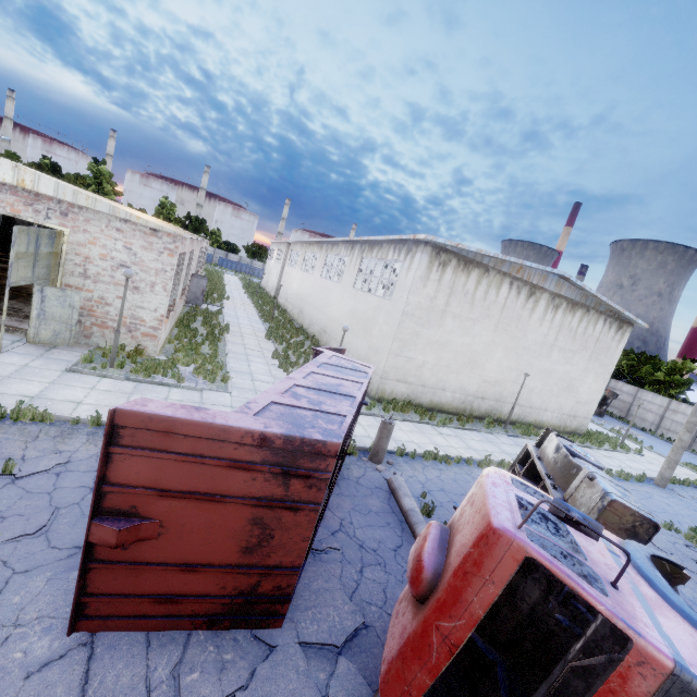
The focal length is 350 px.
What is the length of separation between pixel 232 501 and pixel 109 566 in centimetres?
161

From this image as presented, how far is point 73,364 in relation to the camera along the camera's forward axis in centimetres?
1122

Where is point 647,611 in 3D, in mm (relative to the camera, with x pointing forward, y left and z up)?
(3285, -2818, -2479)

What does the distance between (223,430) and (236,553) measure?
6.03 ft

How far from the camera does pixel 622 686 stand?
290 cm

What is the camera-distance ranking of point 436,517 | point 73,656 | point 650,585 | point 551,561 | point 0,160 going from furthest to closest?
point 0,160
point 436,517
point 73,656
point 650,585
point 551,561

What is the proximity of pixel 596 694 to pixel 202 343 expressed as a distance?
17.9 meters

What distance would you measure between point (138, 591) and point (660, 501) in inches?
809

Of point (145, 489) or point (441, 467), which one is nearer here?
point (145, 489)

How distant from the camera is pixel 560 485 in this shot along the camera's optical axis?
7957 mm

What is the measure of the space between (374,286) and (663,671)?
48870 mm

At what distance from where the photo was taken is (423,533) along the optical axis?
4.99 meters

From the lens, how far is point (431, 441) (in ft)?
47.3

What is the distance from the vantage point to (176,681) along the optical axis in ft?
13.9

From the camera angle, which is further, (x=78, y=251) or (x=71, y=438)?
(x=78, y=251)

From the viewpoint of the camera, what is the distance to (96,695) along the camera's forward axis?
12.7 ft

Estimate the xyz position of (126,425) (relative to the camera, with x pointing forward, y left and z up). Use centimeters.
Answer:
(387, 246, -85)

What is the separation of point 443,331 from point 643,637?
1503cm

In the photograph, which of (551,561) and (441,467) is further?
(441,467)

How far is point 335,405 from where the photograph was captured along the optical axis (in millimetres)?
5883

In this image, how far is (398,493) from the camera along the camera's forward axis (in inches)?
363

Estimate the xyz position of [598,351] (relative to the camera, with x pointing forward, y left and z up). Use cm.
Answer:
(2172, -1558, -17)

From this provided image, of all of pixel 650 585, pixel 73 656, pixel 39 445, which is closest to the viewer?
pixel 650 585
